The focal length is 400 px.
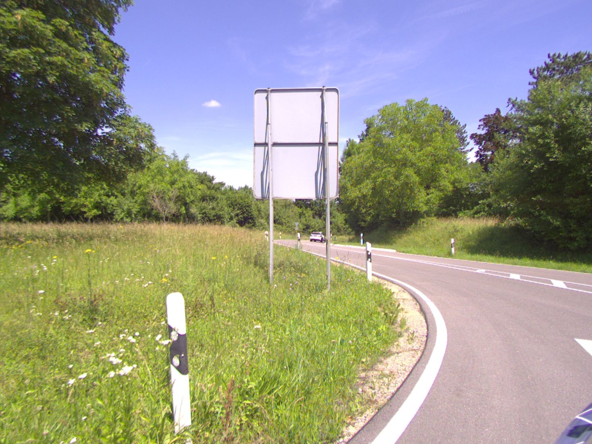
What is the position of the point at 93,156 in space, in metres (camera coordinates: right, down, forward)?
(-7.05, -2.18, 13.44)

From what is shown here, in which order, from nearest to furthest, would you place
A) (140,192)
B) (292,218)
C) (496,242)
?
(496,242), (140,192), (292,218)

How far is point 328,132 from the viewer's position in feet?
31.1

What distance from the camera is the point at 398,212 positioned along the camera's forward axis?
38.6 m

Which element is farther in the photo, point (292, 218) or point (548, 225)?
point (292, 218)

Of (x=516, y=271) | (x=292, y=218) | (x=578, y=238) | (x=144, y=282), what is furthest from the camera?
(x=292, y=218)

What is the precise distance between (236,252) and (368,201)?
122ft

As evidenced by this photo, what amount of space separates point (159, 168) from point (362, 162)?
842 inches

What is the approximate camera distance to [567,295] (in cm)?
902

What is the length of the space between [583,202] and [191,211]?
3849 cm

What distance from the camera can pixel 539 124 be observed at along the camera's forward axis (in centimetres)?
2009

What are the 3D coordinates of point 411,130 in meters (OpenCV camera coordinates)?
(10.17, -7.81, 36.42)

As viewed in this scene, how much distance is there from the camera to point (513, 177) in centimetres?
2531

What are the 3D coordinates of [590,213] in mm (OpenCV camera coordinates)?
(13395, -377, 19442)

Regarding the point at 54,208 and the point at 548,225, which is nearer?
the point at 548,225

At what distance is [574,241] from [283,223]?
2242 inches

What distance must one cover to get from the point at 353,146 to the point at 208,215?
1987cm

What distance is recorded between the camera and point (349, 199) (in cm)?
4707

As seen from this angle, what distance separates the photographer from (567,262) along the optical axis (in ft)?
59.8

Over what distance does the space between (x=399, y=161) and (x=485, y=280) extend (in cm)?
2390

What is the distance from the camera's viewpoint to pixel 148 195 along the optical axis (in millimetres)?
41488

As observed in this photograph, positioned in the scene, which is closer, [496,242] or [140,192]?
[496,242]

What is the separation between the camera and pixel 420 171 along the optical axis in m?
35.8
